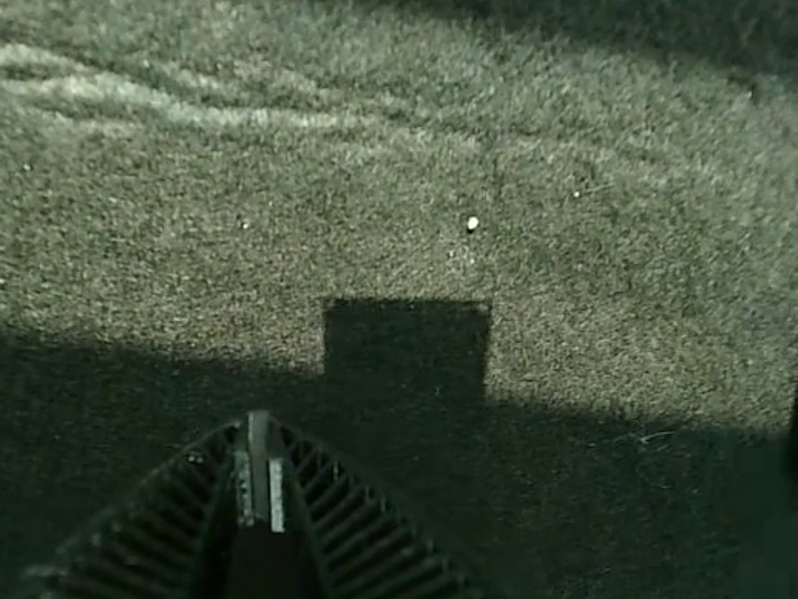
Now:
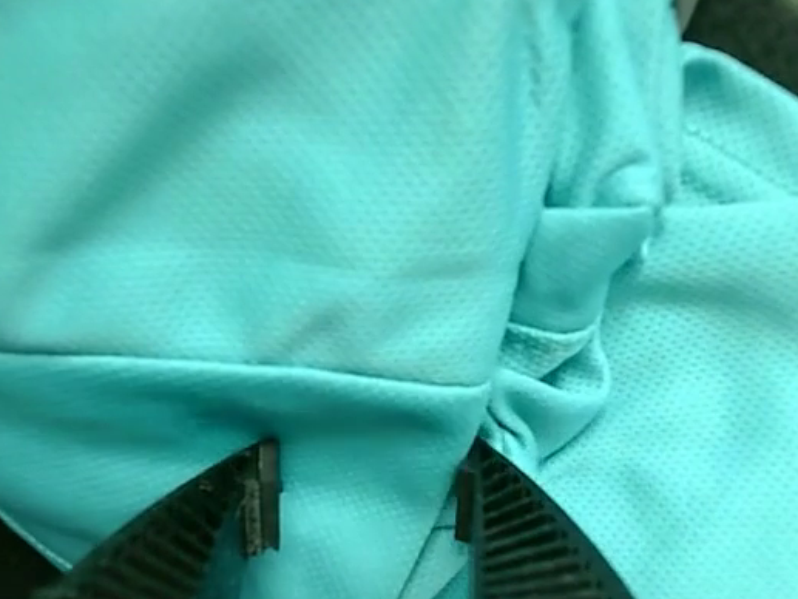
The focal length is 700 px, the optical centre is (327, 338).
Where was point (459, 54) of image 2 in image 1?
out of view
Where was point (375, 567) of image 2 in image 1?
out of view
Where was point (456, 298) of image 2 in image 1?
out of view
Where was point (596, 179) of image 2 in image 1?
out of view
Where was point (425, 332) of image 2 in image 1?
out of view
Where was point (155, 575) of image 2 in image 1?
on the gripper
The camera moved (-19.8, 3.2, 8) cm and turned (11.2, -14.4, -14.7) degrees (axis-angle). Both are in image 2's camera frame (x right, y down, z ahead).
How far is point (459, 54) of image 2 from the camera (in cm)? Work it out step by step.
In image 1: out of view, so can't triangulate
Estimated depth ≈ 11.0 cm
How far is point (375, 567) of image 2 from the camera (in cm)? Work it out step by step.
In image 1: out of view, so can't triangulate
Estimated depth ≈ 12.9 cm
